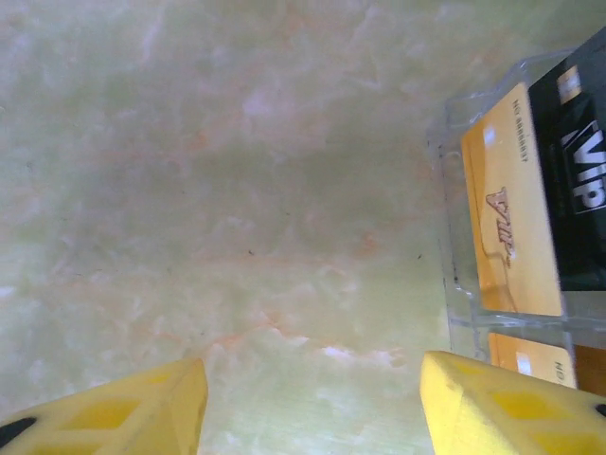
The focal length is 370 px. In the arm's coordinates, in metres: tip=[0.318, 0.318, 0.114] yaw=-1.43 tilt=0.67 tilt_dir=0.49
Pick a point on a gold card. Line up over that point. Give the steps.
Gold card: at (511, 227)
Spot straight below the gripper: (363, 334)
Gap right in the picture ~ 0.066 m
Gap up in the picture ~ 0.044 m
Picture right, in the arm's axes = (cos(yaw), sin(yaw)) = (cos(-1.43), sin(-1.43)) = (0.140, -0.990)
Picture up, in the arm's axes = (-sin(yaw), cos(yaw)) = (0.990, 0.140)
Move = gap right * picture right + gap up * picture up = 0.066 * (0.140, -0.990) + 0.044 * (0.990, 0.140) = (0.053, -0.059) m
Target = tip + move = (0.318, 0.318) + (0.053, -0.059) = (0.371, 0.259) m
Distance to move = sqrt(0.053**2 + (-0.059)**2) = 0.079 m
Lined up to begin with (within 0.02 m)? 0.079 >= 0.02, so no
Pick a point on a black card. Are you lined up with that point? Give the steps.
Black card: at (579, 161)
Spot straight below the gripper: (363, 334)
Gap right in the picture ~ 0.085 m
Gap up in the picture ~ 0.063 m
Picture right, in the arm's axes = (cos(yaw), sin(yaw)) = (cos(-1.43), sin(-1.43)) = (0.140, -0.990)
Picture up, in the arm's axes = (-sin(yaw), cos(yaw)) = (0.990, 0.140)
Move = gap right * picture right + gap up * picture up = 0.085 * (0.140, -0.990) + 0.063 * (0.990, 0.140) = (0.074, -0.075) m
Target = tip + move = (0.318, 0.318) + (0.074, -0.075) = (0.392, 0.243) m
Distance to move = sqrt(0.074**2 + (-0.075)**2) = 0.105 m
Lined up (within 0.02 m)? 0.105 >= 0.02, so no
